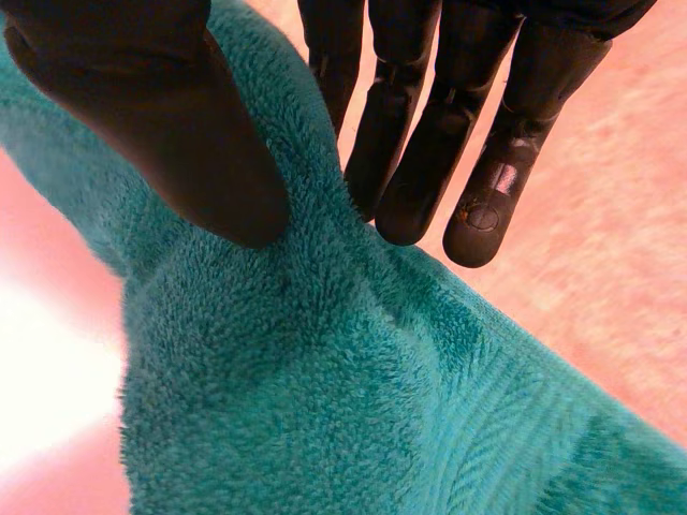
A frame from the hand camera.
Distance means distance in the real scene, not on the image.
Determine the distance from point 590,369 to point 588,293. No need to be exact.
104 mm.

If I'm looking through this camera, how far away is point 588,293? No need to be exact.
559 mm.

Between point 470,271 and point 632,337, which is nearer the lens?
Point 632,337.

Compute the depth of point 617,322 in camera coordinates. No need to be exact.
545 mm.

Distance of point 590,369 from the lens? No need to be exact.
566 mm.

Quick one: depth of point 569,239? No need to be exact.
567 mm.

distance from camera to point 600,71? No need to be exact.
533 mm.

